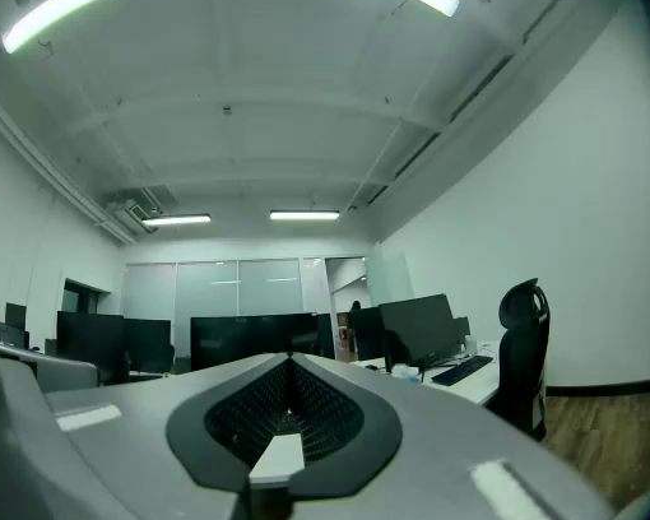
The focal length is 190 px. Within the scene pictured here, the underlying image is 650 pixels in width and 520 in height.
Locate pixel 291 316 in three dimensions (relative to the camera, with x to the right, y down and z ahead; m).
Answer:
(-0.156, 0.270, 0.878)

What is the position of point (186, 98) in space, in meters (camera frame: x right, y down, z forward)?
(-1.339, -1.681, 1.303)

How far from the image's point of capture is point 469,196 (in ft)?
6.77

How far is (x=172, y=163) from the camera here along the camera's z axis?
2204 millimetres

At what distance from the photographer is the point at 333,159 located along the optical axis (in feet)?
9.71

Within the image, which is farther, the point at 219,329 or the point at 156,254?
the point at 156,254

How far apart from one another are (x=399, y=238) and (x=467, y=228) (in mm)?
1304

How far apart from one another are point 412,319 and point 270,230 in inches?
119.91

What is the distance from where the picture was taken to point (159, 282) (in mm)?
2641

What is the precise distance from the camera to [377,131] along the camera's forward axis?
249.5 centimetres

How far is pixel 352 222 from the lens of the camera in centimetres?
412.4

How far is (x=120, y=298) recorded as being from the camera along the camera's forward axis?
228.4 centimetres

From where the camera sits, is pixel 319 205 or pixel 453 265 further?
pixel 319 205

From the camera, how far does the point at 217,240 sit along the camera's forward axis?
10.461 feet

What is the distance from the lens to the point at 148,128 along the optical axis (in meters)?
1.53

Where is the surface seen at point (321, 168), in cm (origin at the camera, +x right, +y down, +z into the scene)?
(-2.6, -152.2, 305.4)

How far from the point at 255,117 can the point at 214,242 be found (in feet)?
7.34

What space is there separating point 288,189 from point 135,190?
282.9cm

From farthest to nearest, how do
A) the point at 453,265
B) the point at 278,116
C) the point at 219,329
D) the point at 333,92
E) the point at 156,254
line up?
the point at 156,254 > the point at 453,265 > the point at 278,116 > the point at 333,92 > the point at 219,329

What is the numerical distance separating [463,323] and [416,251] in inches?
71.42

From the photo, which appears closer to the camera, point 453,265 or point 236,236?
point 453,265

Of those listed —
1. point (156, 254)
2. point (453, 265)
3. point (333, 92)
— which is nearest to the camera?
point (333, 92)

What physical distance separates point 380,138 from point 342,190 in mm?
1302
